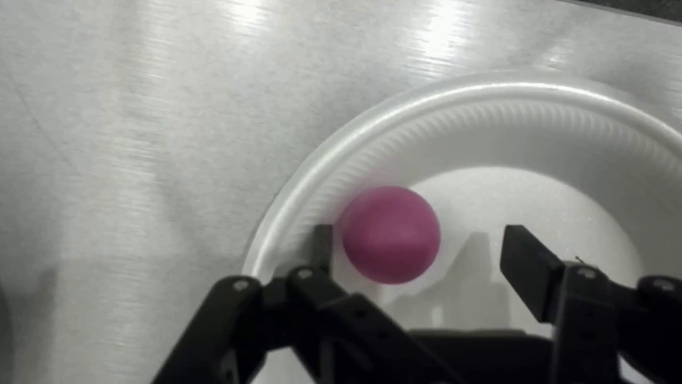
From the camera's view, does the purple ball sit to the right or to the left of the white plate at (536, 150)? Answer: Left
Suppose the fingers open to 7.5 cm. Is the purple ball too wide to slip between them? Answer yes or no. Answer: No
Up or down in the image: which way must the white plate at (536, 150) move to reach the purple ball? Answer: Down
